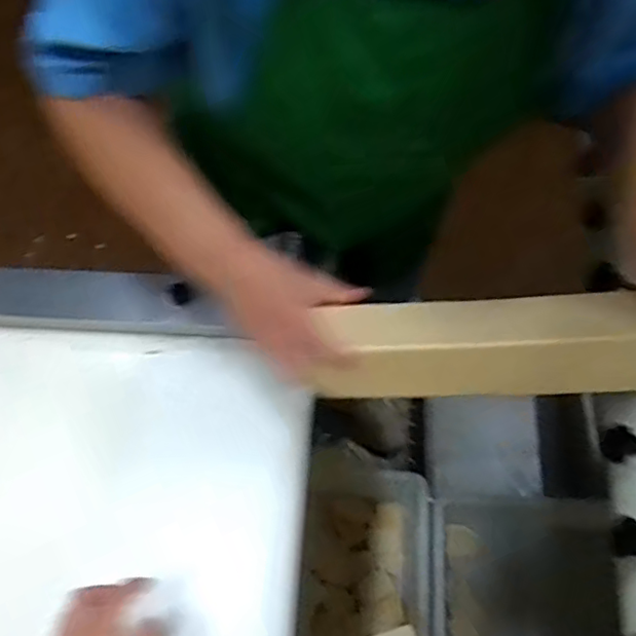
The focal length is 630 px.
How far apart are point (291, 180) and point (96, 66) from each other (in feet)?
0.675

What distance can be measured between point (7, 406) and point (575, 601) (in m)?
1.276

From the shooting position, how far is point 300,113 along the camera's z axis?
22.13 inches

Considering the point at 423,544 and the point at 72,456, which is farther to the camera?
the point at 423,544

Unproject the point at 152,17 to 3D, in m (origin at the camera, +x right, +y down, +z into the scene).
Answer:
(-0.125, -0.225, 0.485)

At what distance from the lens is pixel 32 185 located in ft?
6.483

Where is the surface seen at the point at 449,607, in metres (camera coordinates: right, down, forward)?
(0.287, 0.636, 1.376)

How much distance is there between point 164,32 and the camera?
0.489m

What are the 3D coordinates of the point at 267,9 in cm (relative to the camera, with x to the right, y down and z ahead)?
(-4.0, -23.3, 49.9)

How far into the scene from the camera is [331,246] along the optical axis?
746mm

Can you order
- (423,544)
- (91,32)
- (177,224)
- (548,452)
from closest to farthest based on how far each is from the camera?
(91,32), (177,224), (423,544), (548,452)

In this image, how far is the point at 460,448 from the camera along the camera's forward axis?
1591mm

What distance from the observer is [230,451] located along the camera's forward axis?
2.147 feet

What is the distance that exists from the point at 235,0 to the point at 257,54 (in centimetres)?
4.3

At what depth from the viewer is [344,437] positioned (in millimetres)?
1572

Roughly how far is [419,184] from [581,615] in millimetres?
1137

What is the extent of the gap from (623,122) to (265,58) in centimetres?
38.4

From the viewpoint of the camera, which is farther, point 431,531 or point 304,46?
point 431,531

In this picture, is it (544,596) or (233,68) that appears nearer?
(233,68)

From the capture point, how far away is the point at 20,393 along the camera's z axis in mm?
653

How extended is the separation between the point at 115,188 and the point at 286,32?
20.1 centimetres

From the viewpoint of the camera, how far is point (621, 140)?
0.695 m

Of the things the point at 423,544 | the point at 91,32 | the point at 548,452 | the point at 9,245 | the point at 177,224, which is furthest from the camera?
the point at 9,245
